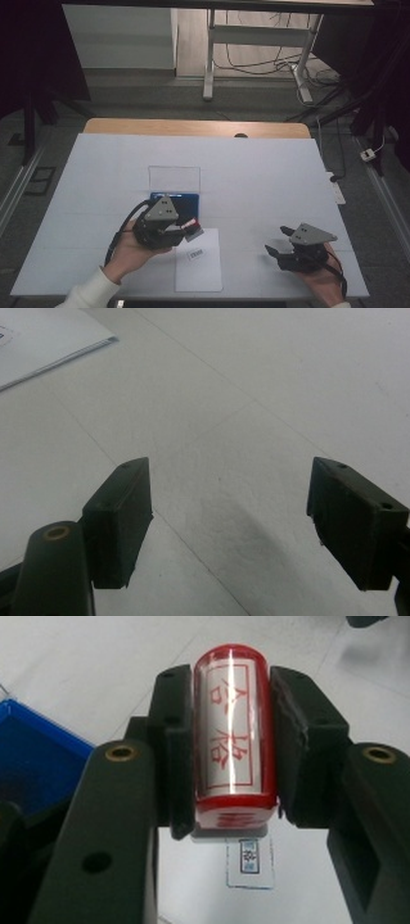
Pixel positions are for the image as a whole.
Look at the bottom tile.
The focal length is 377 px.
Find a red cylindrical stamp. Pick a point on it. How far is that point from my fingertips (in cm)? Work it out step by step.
Where the fingertips would meet: pixel (221, 717), depth ≈ 10.8 cm
Red cylindrical stamp: pixel (232, 734), depth ≈ 10.1 cm
Forward = object depth - fingertip depth = 10.1 - 10.8 = -0.7 cm
Right of the fingertips ≈ 0.3 cm
Down from the fingertips ≈ 0.5 cm
Total distance = √(forward² + right² + down²) = √((-0.7)² + 0.3² + 0.5²) = 0.9 cm
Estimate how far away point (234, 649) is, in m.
0.110
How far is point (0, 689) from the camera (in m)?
0.246
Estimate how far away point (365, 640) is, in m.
0.293
